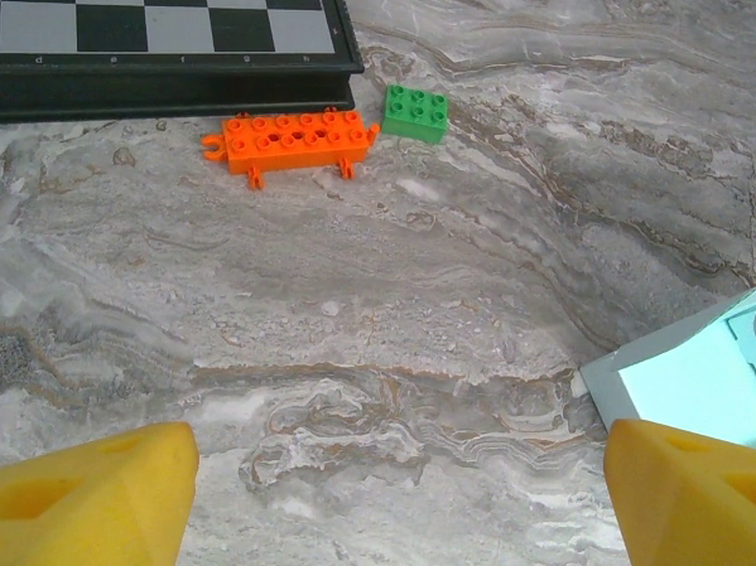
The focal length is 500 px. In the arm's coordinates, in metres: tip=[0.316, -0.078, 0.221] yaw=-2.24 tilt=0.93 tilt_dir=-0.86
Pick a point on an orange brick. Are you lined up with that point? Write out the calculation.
Orange brick: pixel (299, 141)
Spot straight below the gripper: (308, 487)
Error right in the picture ≈ -0.024 m
Error up in the picture ≈ 0.216 m
Picture right, in the arm's axes = (cos(yaw), sin(yaw)) = (cos(-2.24), sin(-2.24)) = (-0.620, -0.784)
Picture up, in the arm's axes = (-sin(yaw), cos(yaw)) = (0.784, -0.620)
Move = error right * picture right + error up * picture up = -0.024 * (-0.620, -0.784) + 0.216 * (0.784, -0.620) = (0.184, -0.115) m
Target = tip + move = (0.316, -0.078) + (0.184, -0.115) = (0.500, -0.193) m
Distance to move = sqrt(0.184^2 + (-0.115)^2) = 0.217 m
Lined up (within 0.02 m)? 0.217 >= 0.02, so no
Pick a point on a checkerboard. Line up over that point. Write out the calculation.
Checkerboard: pixel (160, 13)
Spot straight below the gripper: (308, 487)
Error right in the picture ≈ -0.123 m
Error up in the picture ≈ 0.283 m
Picture right, in the arm's axes = (cos(yaw), sin(yaw)) = (cos(-2.24), sin(-2.24)) = (-0.620, -0.784)
Picture up, in the arm's axes = (-sin(yaw), cos(yaw)) = (0.784, -0.620)
Move = error right * picture right + error up * picture up = -0.123 * (-0.620, -0.784) + 0.283 * (0.784, -0.620) = (0.298, -0.079) m
Target = tip + move = (0.316, -0.078) + (0.298, -0.079) = (0.614, -0.157) m
Distance to move = sqrt(0.298^2 + (-0.079)^2) = 0.308 m
Lined up already (within 0.02 m)? 0.308 >= 0.02, so no
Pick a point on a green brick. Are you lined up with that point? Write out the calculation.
Green brick: pixel (414, 111)
Spot straight below the gripper: (308, 487)
Error right in the picture ≈ 0.057 m
Error up in the picture ≈ 0.258 m
Picture right, in the arm's axes = (cos(yaw), sin(yaw)) = (cos(-2.24), sin(-2.24)) = (-0.620, -0.784)
Picture up, in the arm's axes = (-sin(yaw), cos(yaw)) = (0.784, -0.620)
Move = error right * picture right + error up * picture up = 0.057 * (-0.620, -0.784) + 0.258 * (0.784, -0.620) = (0.167, -0.205) m
Target = tip + move = (0.316, -0.078) + (0.167, -0.205) = (0.483, -0.283) m
Distance to move = sqrt(0.167^2 + (-0.205)^2) = 0.264 m
Lined up (within 0.02 m)? 0.264 >= 0.02, so no
